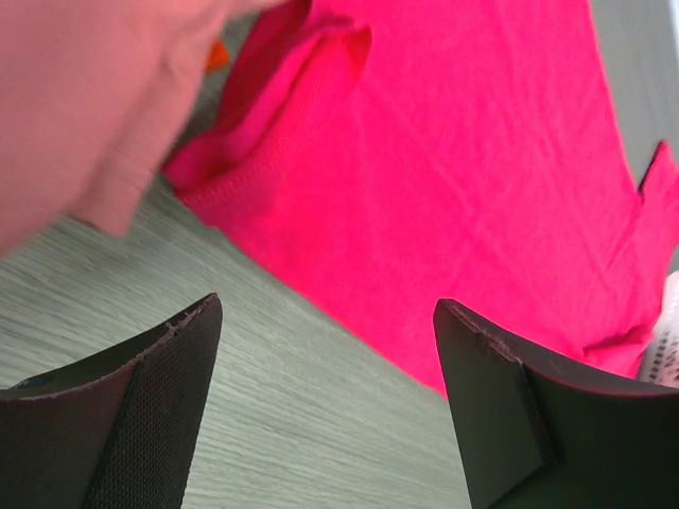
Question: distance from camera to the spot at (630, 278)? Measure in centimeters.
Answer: 50.6 cm

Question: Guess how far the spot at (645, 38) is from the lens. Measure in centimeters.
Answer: 41.3 cm

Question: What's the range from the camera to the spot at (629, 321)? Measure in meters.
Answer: 0.527 m

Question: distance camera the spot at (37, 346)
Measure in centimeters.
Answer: 15.1 cm

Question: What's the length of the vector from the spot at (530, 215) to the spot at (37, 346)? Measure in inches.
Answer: 13.1 in

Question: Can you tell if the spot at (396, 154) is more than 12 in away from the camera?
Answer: nope

